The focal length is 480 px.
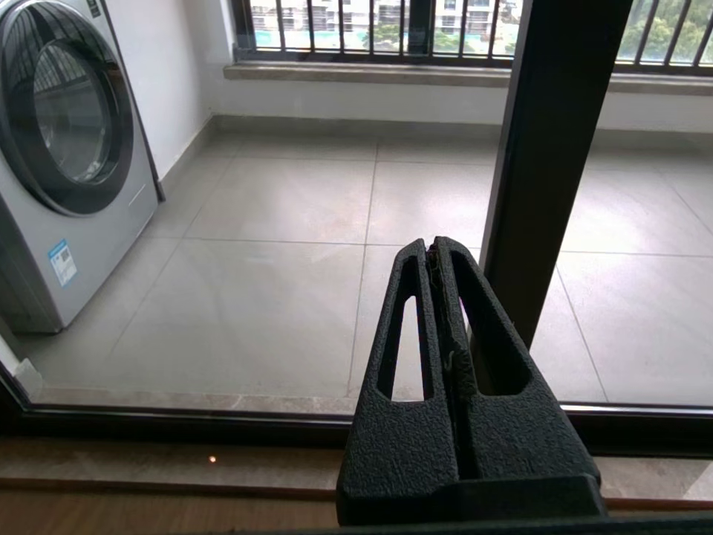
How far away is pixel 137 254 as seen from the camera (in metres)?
1.464

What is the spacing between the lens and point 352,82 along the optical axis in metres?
1.952

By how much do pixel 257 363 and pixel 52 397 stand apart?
420 mm

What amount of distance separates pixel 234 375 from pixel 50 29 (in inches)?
33.20

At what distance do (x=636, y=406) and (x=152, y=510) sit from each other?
962mm

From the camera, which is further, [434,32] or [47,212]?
[434,32]

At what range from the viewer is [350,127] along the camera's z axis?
6.808 ft

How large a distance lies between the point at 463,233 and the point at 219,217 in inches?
31.37

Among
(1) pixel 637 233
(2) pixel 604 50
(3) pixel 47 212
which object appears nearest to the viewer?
(2) pixel 604 50

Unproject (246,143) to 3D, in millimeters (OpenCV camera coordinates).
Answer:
(-440, -502, 1977)

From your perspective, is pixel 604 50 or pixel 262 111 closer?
pixel 604 50

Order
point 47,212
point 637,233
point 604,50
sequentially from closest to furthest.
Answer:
point 604,50 < point 47,212 < point 637,233

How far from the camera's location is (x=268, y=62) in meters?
1.998

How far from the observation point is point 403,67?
1.999m

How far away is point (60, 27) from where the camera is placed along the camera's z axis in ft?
3.609

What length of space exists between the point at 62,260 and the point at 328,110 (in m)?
1.225

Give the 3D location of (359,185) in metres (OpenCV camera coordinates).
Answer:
(0.015, -0.300, 1.758)

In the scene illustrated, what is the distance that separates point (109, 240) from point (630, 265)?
1501mm

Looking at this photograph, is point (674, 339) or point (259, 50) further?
point (259, 50)

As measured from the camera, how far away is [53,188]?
110.2 cm

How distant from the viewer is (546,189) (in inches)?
23.08

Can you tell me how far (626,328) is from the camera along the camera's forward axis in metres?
1.232

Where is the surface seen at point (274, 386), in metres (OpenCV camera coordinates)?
(-0.187, 0.274, 1.128)
